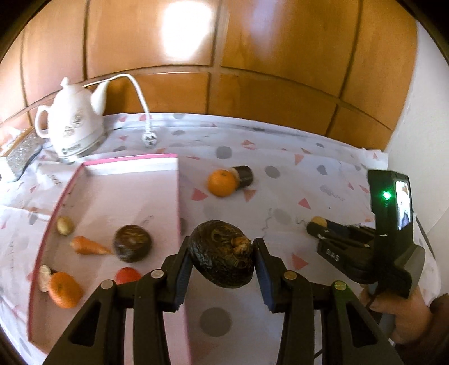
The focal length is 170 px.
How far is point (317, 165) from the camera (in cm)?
35.6
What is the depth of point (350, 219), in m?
0.262
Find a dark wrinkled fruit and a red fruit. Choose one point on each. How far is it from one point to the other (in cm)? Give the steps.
Dark wrinkled fruit: at (222, 257), depth ≈ 9.4 cm
Red fruit: at (128, 275), depth ≈ 13.0 cm
Gap across the image ≈ 9.6 cm
Depth gap = 13.0 − 9.4 = 3.6 cm
Straight-line distance = √(gap across the image² + depth gap²) = √(9.6² + 3.6²) = 10.3 cm
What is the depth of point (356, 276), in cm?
10.6
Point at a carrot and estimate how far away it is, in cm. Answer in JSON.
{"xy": [88, 246], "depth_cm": 14.7}
